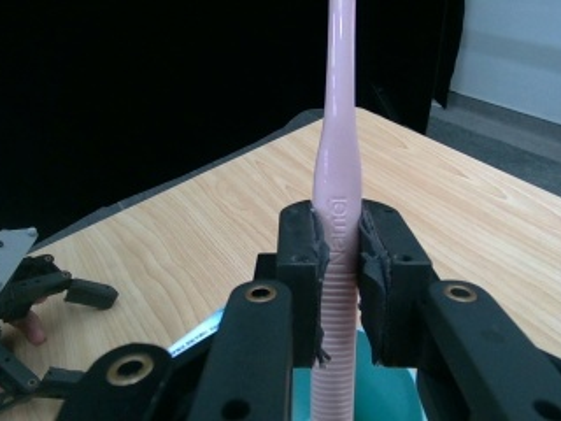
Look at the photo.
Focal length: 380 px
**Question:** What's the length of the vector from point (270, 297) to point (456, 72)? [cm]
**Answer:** 180.5 centimeters

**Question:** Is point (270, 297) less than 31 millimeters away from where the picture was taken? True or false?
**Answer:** false

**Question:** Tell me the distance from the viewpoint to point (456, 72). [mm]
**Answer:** 1590 millimeters

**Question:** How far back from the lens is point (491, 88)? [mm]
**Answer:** 1499 millimeters

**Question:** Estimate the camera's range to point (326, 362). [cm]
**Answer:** 9.7 centimeters

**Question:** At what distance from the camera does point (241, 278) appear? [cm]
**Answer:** 37.3 centimeters

